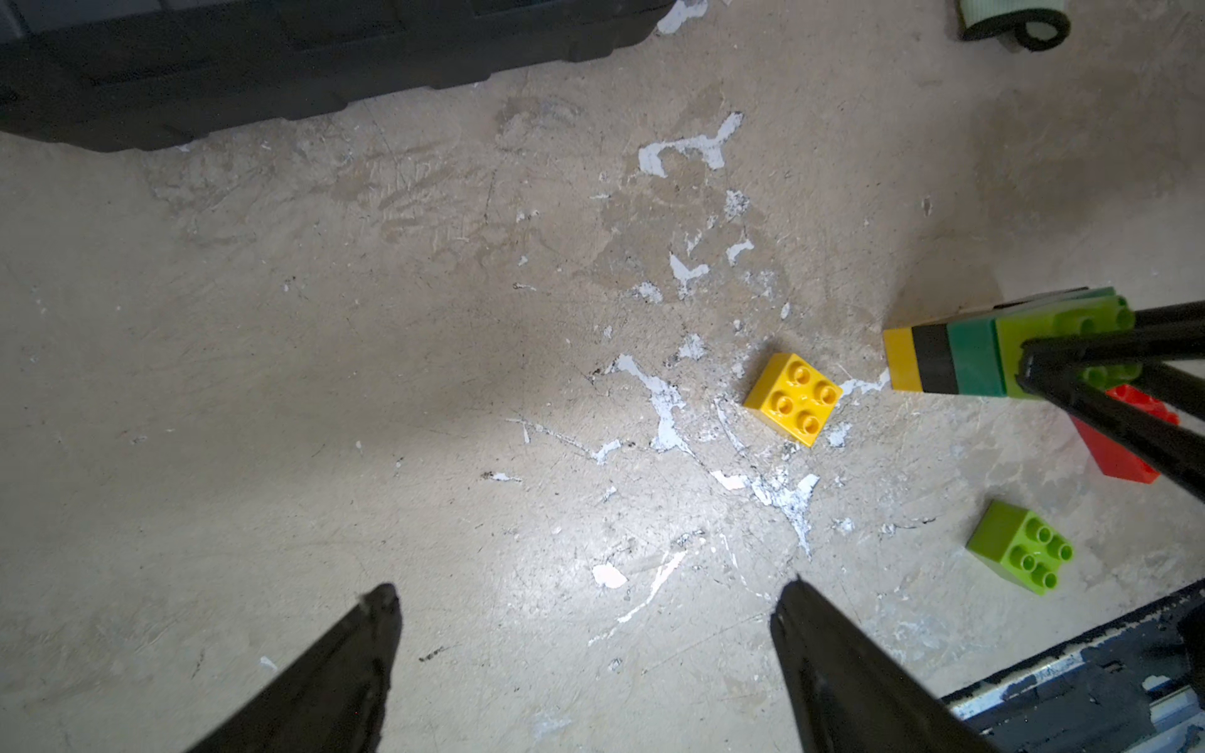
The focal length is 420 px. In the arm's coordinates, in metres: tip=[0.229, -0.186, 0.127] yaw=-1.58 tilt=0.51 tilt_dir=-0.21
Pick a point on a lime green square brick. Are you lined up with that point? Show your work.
Lime green square brick: at (1014, 542)
Where the gripper would land: (572, 483)
Offset right in the picture ~ 0.230 m
Offset up in the picture ~ -0.032 m
Picture right, in the arm's axes = (cos(yaw), sin(yaw)) = (cos(-1.58), sin(-1.58)) = (-0.009, -1.000)
Picture up, in the arm's axes = (-sin(yaw), cos(yaw)) = (1.000, -0.009)
Move = offset right * picture right + offset up * picture up = 0.230 * (-0.009, -1.000) + (-0.032) * (1.000, -0.009) = (-0.034, -0.230) m
Target = tip + move = (0.229, -0.186) + (-0.034, -0.230) = (0.195, -0.416) m
Length of the move = sqrt((-0.034)**2 + (-0.230)**2) = 0.232 m
Lined up (within 0.02 m)? 0.232 >= 0.02, so no
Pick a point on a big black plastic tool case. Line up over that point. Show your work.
Big black plastic tool case: at (119, 74)
Where the gripper would land: (572, 483)
Offset right in the picture ~ -0.154 m
Offset up in the picture ~ 0.146 m
Picture right, in the arm's axes = (cos(yaw), sin(yaw)) = (cos(-1.58), sin(-1.58)) = (-0.009, -1.000)
Picture up, in the arm's axes = (-sin(yaw), cos(yaw)) = (1.000, -0.009)
Move = offset right * picture right + offset up * picture up = -0.154 * (-0.009, -1.000) + 0.146 * (1.000, -0.009) = (0.147, 0.153) m
Target = tip + move = (0.229, -0.186) + (0.147, 0.153) = (0.376, -0.033) m
Length of the move = sqrt(0.147**2 + 0.153**2) = 0.212 m
Already lined up (within 0.02 m)? 0.212 >= 0.02, so no
